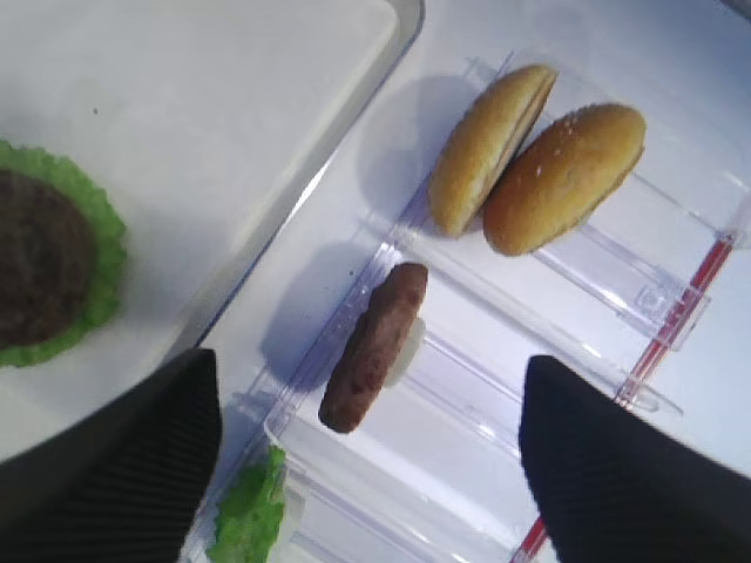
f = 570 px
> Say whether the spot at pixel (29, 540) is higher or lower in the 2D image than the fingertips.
lower
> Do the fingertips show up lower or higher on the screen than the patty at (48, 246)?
lower
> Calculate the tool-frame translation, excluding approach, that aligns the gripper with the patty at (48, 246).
left by 16.0 cm and down by 2.8 cm
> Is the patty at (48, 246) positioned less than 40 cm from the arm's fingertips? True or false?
true
